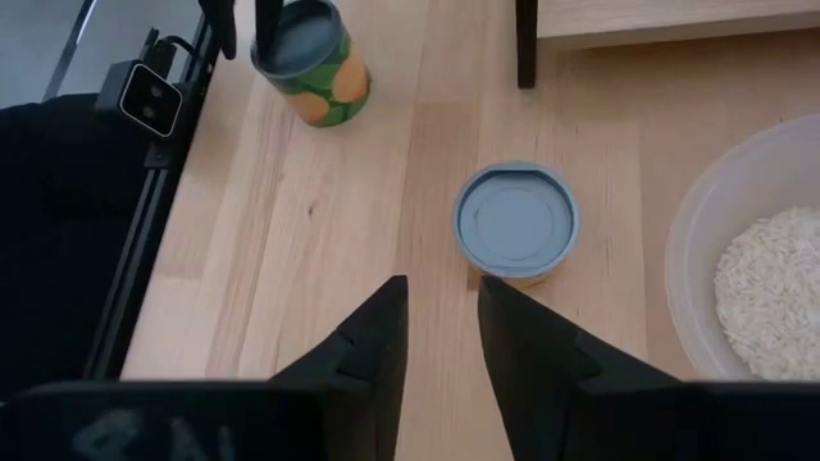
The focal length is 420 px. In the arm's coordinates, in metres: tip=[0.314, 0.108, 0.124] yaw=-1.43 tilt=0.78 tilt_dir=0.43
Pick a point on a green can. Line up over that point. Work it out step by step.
Green can: at (311, 58)
Going straight down, the gripper lands at: (494, 350)
Gap right in the image ~ -0.093 m
Gap up in the image ~ 0.170 m
Image right, in the arm's axes = (cos(yaw), sin(yaw)) = (cos(-1.43), sin(-1.43)) = (0.140, -0.990)
Image up, in the arm's axes = (-sin(yaw), cos(yaw)) = (0.990, 0.140)
Move = gap right * image right + gap up * image up = -0.093 * (0.140, -0.990) + 0.170 * (0.990, 0.140) = (0.155, 0.116) m
New position = tip + move = (0.314, 0.108) + (0.155, 0.116) = (0.469, 0.224) m
Length of the move = sqrt(0.155**2 + 0.116**2) = 0.194 m
Lined up before the move (within 0.02 m)? 0.194 >= 0.02, so no
